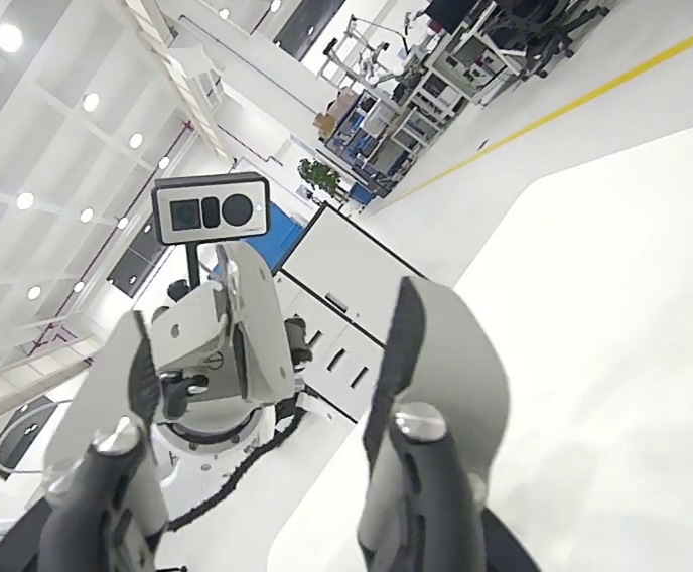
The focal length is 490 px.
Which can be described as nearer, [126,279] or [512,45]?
[512,45]

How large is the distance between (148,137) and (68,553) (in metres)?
7.212

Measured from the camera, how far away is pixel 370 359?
2310 mm

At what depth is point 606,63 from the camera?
3.424m

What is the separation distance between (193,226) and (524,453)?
0.913 feet

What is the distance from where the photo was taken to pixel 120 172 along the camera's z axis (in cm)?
630.2

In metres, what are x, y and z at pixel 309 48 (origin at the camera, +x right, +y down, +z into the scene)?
(-0.478, -3.244, 6.761)

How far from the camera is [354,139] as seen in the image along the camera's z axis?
6.391 meters

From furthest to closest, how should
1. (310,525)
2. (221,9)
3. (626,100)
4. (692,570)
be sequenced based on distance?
(221,9)
(626,100)
(310,525)
(692,570)

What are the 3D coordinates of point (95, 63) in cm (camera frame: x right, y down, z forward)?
(-278.7, -256.8, 509.9)

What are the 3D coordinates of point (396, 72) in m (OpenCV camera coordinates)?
(0.612, -2.649, 6.346)

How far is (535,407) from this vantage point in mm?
390

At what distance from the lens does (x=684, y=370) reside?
29.9 cm

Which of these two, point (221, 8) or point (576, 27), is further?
point (221, 8)

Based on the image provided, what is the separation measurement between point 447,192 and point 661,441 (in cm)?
435.8

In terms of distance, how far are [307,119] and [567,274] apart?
6624 mm

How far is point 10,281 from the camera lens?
18.031 feet

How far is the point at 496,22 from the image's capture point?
188.69 inches

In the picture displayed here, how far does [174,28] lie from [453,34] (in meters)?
3.136

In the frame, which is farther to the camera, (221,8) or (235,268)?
(221,8)

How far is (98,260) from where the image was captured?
6757 mm

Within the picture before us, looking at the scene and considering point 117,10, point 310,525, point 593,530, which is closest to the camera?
point 593,530

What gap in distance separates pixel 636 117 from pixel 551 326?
2.455 meters
